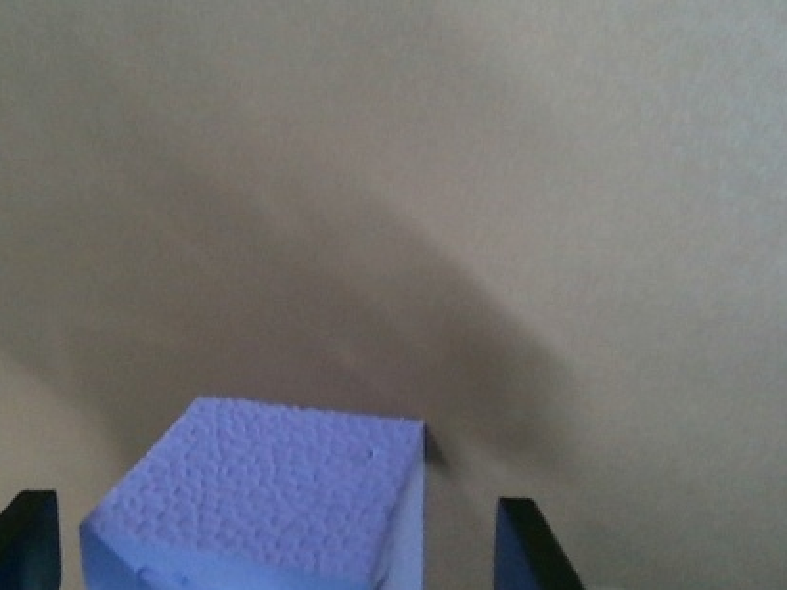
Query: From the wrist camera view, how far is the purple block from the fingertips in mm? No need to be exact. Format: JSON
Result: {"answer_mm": 35}
